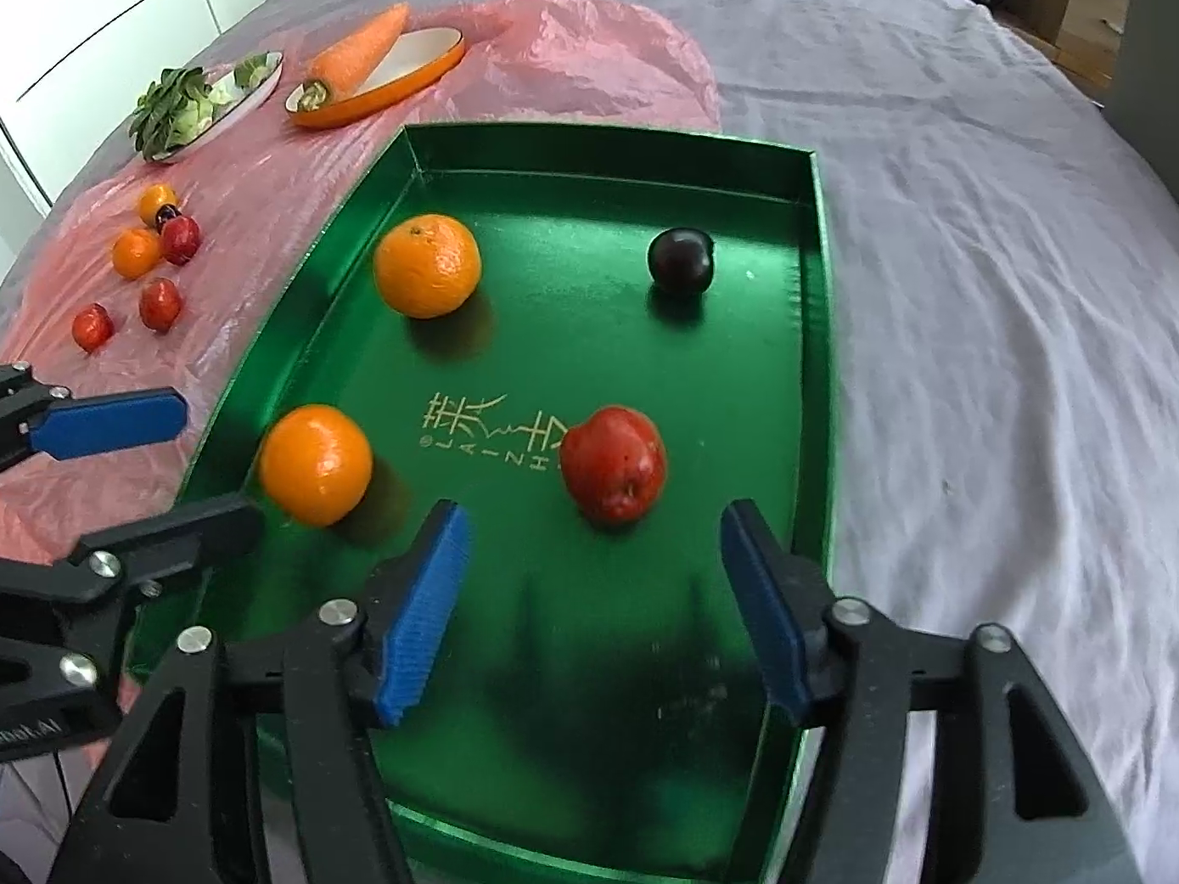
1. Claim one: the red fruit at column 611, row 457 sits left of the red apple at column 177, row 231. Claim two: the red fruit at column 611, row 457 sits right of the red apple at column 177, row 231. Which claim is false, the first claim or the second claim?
The first claim
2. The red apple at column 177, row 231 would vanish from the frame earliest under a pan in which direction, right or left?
Right
